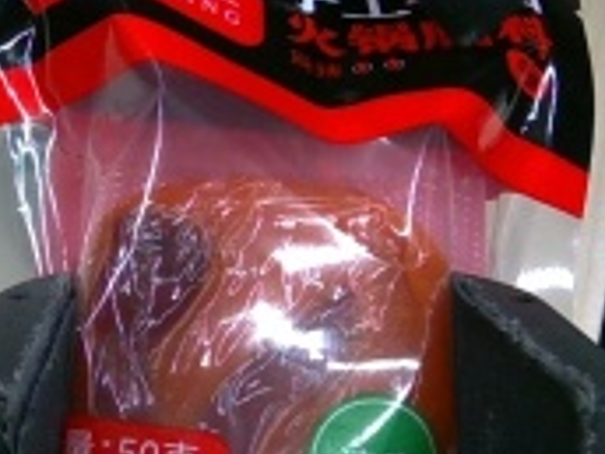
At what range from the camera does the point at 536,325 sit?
87 millimetres

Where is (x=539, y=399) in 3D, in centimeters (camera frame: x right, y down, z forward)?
(2.3, 1.7, 7.9)

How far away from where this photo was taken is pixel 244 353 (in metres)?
0.09

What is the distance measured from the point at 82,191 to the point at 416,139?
0.05m

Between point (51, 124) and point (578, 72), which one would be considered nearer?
point (51, 124)

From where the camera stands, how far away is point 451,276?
100 mm

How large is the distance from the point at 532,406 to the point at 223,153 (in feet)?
0.15

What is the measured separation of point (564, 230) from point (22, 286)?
7.8 centimetres

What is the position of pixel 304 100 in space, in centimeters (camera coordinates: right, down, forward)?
(0.0, -1.7, 10.5)

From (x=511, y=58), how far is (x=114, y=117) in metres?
0.06

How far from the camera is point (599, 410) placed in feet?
0.23

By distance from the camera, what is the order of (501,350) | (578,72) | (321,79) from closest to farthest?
(501,350)
(321,79)
(578,72)

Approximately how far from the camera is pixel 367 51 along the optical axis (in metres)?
0.11

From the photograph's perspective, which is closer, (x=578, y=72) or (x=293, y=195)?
(x=293, y=195)

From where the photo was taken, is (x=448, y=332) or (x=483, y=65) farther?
(x=483, y=65)

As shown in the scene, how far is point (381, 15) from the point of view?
121mm

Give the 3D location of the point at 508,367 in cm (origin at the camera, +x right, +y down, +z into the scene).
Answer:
(2.2, 1.5, 8.5)

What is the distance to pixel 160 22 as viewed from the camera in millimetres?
99

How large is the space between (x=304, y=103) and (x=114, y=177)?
0.089ft

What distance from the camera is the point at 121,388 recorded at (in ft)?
0.29

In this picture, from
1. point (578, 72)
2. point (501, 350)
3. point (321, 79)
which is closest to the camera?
point (501, 350)

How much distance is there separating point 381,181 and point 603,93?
0.18 meters

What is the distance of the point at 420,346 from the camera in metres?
0.10
